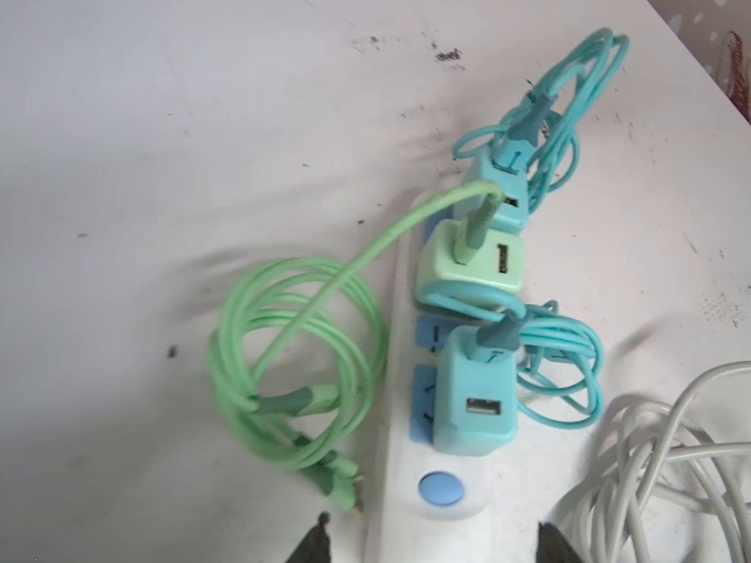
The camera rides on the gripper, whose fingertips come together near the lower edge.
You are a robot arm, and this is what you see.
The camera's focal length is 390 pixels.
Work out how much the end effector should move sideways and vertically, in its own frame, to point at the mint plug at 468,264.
right: 1.6 cm, then up: 3.6 cm

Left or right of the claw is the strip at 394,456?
left

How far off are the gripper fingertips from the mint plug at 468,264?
~9.7 cm

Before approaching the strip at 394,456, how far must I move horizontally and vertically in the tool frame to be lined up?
left: 1.5 cm, then down: 3.1 cm

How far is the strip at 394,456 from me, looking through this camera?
~16.1 cm

